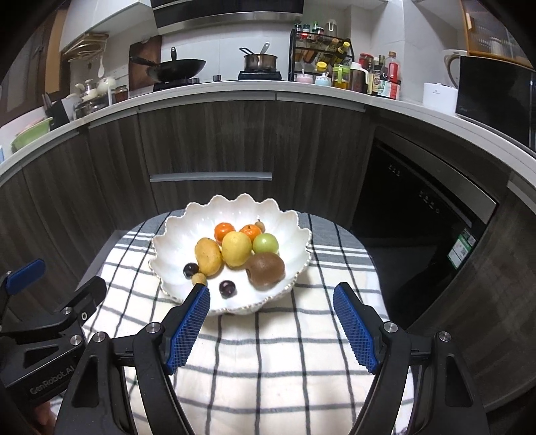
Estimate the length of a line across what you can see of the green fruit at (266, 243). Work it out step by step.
True size ≈ 4.5 cm
Edge pixels: (252, 243), (278, 243)
Size in pixels = 278 - 252 = 26 px
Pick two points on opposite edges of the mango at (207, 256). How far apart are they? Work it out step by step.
True size ≈ 4.7 cm
Edge pixels: (196, 260), (221, 252)
Size in pixels = √((221 - 196)² + (260 - 252)²) = 26 px
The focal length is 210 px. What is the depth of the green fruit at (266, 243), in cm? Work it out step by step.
Distance = focal length · true size / size in pixels = 210 · 4.5 / 26 = 36.3 cm
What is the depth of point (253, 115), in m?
0.691
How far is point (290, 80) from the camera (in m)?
0.837
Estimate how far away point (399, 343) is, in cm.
6.1
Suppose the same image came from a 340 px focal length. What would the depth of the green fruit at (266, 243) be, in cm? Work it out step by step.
Distance = focal length · true size / size in pixels = 340 · 4.5 / 26 = 58.8 cm
